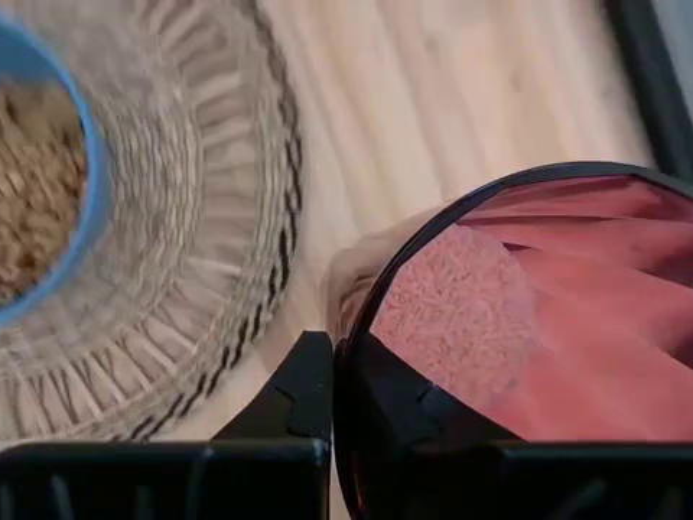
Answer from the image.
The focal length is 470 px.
Now find how far point (351, 175) is from point (18, 275). Answer in metres. Round it. Reply in plain English.
=> ~0.19 meters
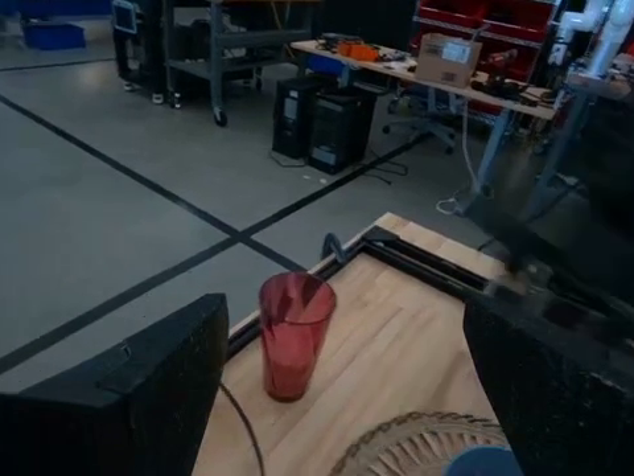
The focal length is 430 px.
Now find how far point (357, 401) is from point (311, 181). Answer in metres. Round it. Reply in plain English.
=> ~2.59 meters
